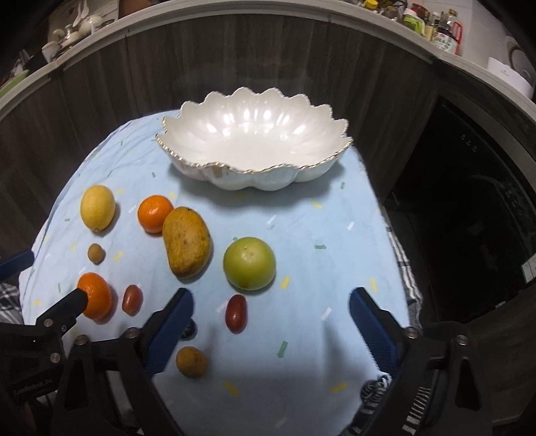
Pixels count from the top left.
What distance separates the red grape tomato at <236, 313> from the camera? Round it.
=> approx. 16 centimeters
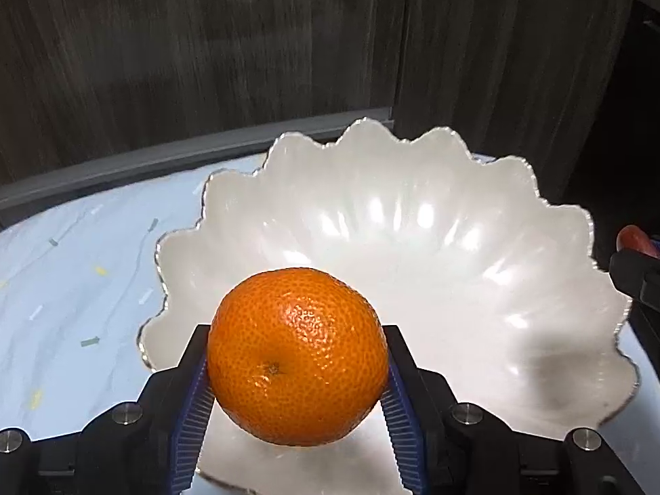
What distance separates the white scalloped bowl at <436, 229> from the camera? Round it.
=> approx. 30 centimeters
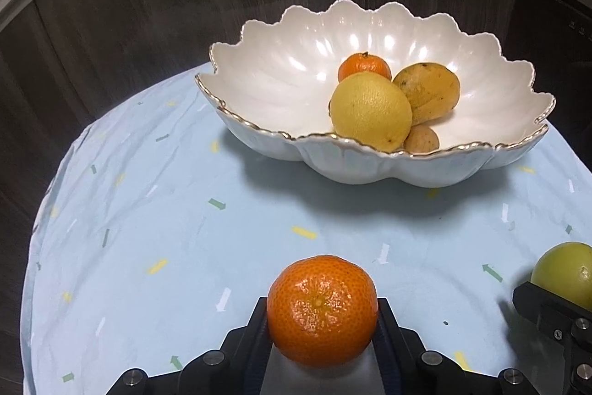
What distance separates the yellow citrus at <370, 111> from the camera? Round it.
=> approx. 16 centimeters
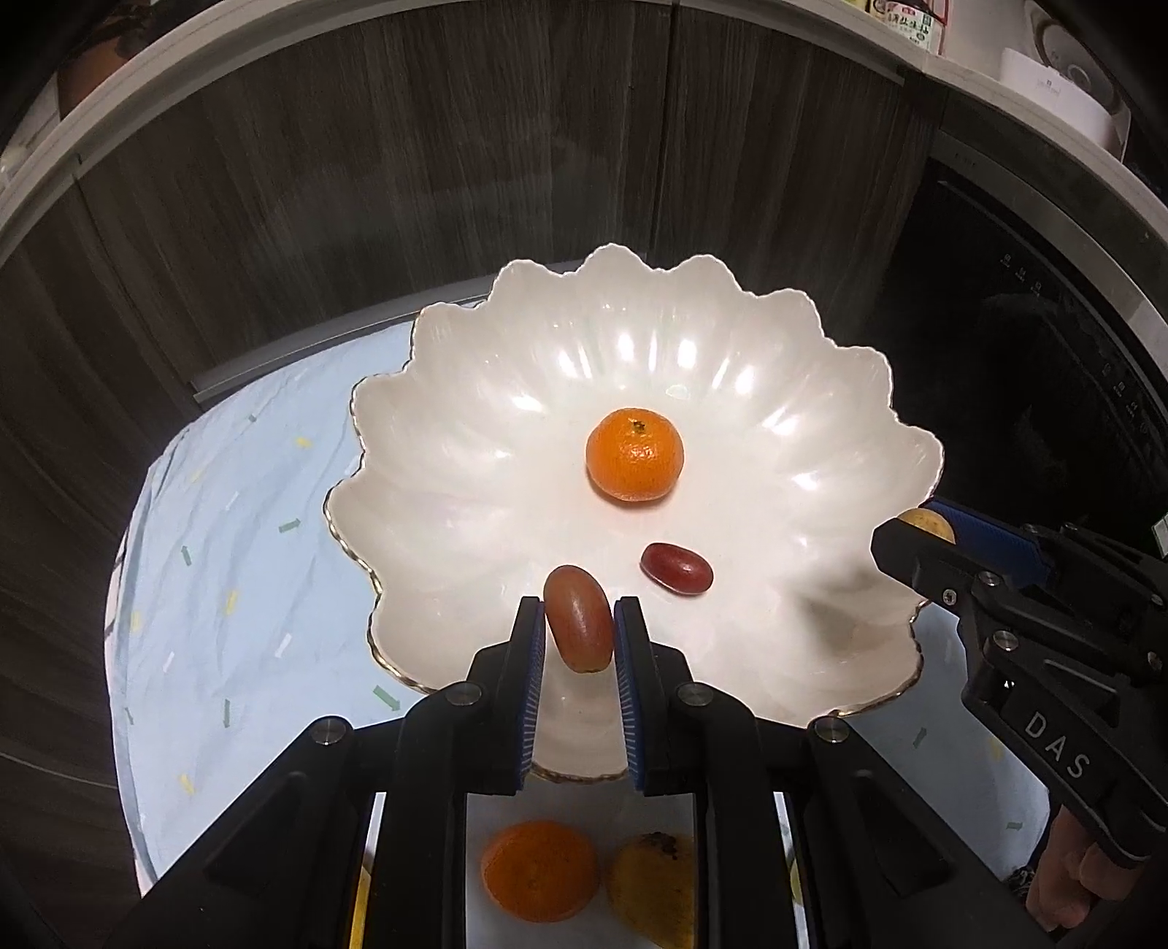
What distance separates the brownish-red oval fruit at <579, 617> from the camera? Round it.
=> approx. 11 centimeters
